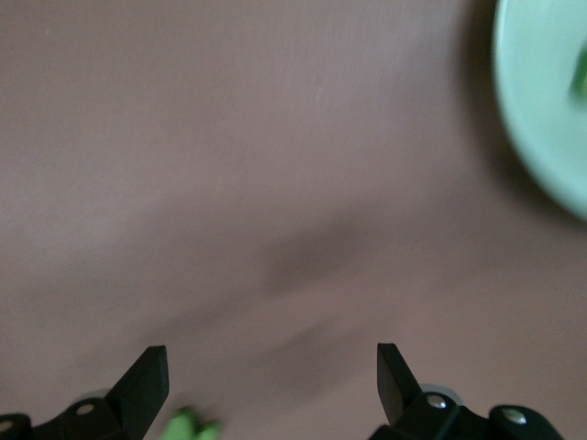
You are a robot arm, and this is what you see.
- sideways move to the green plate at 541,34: 139mm right.
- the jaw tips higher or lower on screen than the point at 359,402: Higher.
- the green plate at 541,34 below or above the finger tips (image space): Above.
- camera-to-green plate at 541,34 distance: 183mm.
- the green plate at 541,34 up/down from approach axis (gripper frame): 154mm up.
